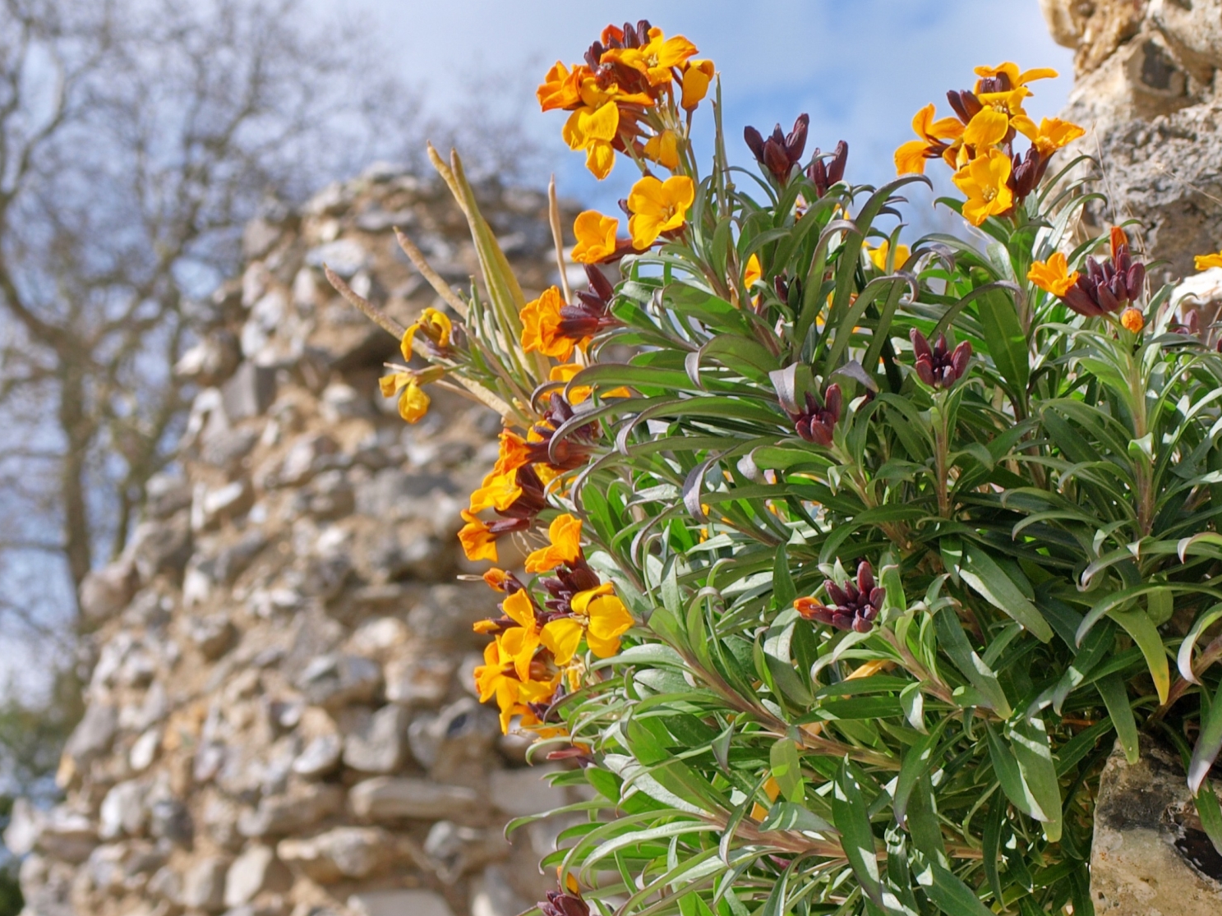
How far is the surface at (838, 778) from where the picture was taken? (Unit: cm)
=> 70.5cm
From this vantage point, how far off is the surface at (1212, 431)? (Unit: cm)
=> 69.1cm
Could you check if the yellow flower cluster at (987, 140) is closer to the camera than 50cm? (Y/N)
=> N
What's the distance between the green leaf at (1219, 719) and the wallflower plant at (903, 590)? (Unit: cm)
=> 11.7cm
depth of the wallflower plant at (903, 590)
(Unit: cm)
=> 70.2cm
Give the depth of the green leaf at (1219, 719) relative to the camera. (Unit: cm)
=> 65.8cm
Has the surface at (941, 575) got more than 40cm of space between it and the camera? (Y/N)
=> Y
